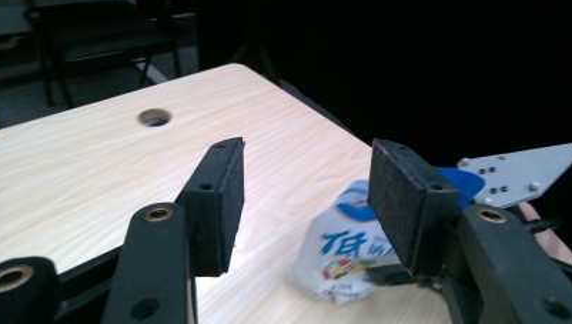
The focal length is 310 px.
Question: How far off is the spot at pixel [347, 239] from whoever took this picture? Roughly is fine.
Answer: 25 cm

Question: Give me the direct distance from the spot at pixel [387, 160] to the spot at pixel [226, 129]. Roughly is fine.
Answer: 43 cm

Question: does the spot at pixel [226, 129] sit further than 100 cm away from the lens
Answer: no

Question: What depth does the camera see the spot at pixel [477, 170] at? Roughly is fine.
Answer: 24 cm

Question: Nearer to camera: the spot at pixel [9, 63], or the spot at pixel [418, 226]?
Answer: the spot at pixel [418, 226]

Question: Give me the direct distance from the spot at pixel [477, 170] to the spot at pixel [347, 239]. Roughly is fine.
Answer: 12 cm

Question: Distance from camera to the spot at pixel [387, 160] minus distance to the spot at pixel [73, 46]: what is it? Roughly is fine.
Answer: -88 cm

